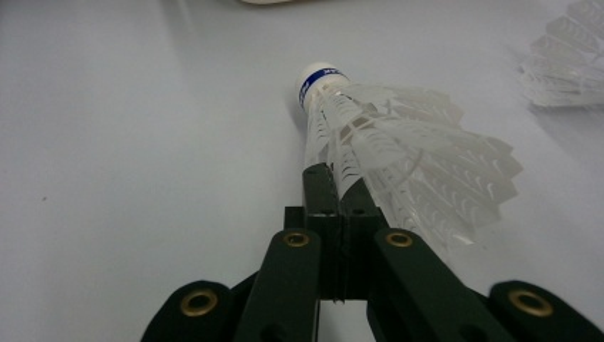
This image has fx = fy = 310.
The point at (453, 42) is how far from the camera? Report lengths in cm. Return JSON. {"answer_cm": 20.9}
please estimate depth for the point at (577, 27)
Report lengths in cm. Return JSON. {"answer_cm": 17.6}
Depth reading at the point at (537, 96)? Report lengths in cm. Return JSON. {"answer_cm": 18.3}
